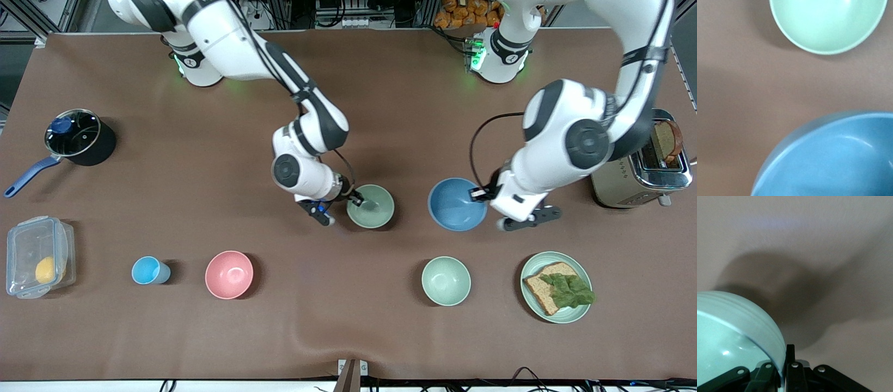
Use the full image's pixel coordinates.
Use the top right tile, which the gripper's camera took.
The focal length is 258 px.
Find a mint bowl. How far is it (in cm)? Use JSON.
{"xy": [828, 6], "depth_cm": 33.1}
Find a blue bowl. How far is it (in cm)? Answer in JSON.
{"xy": [863, 192], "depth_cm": 19.1}
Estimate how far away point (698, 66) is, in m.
0.359
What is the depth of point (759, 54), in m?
0.357
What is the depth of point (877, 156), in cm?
17.9
